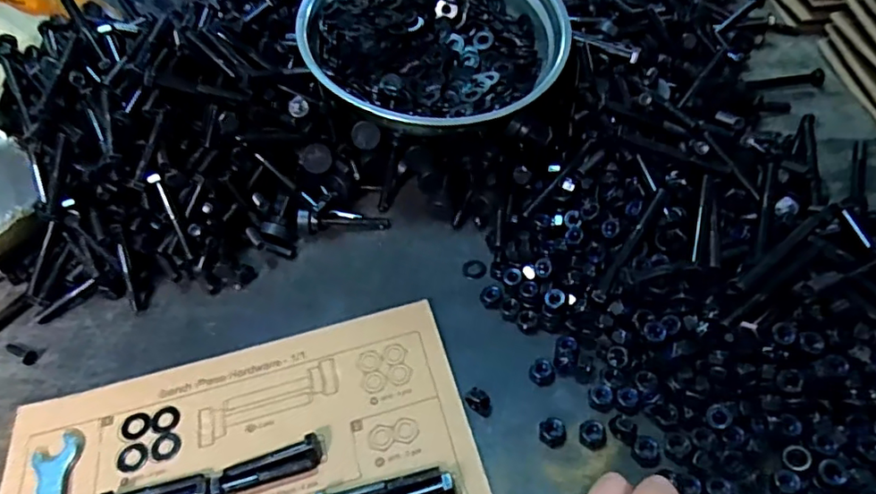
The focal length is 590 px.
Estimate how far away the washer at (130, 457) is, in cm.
38.9
